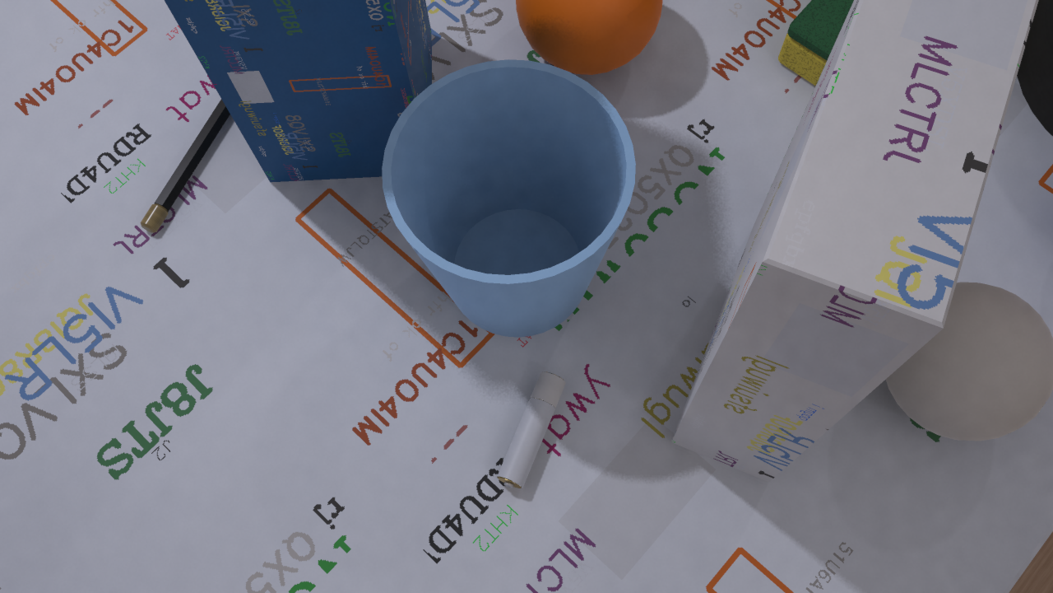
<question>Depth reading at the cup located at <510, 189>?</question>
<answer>About 38.5 cm from the camera.</answer>
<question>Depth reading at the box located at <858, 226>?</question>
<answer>About 20.4 cm from the camera.</answer>
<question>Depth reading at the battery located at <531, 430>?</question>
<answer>About 35.6 cm from the camera.</answer>
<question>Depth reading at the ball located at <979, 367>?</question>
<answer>About 31.5 cm from the camera.</answer>
